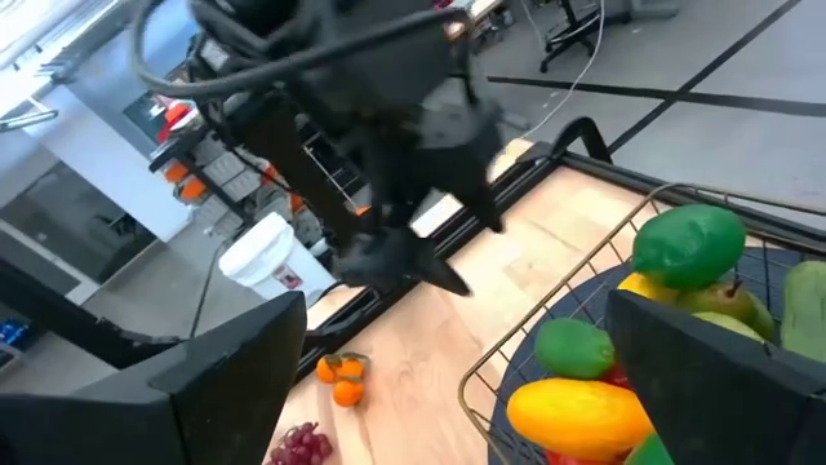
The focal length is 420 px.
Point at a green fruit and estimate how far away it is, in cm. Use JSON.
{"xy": [572, 348], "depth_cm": 32.3}
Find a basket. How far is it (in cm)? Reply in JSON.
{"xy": [781, 247], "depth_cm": 40.2}
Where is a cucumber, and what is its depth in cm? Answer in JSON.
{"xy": [804, 311], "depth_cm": 26.5}
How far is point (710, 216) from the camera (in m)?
0.319
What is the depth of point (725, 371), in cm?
7.0
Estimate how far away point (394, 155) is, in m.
0.281
